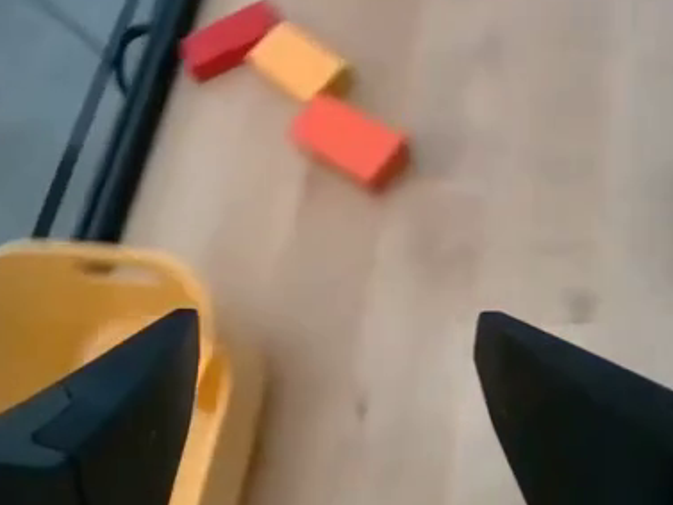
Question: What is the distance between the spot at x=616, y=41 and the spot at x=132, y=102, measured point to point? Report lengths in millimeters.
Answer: 267 mm.

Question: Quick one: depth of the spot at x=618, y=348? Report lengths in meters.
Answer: 0.23 m.

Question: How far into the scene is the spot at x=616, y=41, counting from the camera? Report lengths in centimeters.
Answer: 27 cm.

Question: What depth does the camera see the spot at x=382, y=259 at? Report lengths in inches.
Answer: 11 in.

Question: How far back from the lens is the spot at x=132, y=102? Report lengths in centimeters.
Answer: 35 cm.

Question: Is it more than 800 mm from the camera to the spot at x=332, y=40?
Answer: No.

